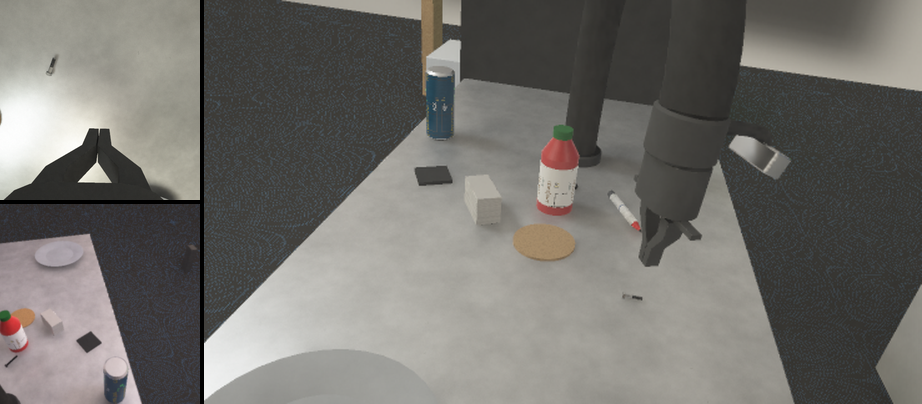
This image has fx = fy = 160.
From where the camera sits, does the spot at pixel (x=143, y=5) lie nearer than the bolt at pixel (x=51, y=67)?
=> Yes.
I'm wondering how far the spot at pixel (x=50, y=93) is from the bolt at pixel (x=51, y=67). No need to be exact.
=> 4 centimetres.
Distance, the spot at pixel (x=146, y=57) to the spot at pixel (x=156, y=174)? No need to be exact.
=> 23 centimetres.
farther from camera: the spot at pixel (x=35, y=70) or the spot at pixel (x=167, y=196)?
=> The spot at pixel (x=167, y=196).
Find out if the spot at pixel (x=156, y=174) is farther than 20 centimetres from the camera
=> Yes.
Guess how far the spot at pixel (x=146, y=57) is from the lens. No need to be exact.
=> 22 centimetres.
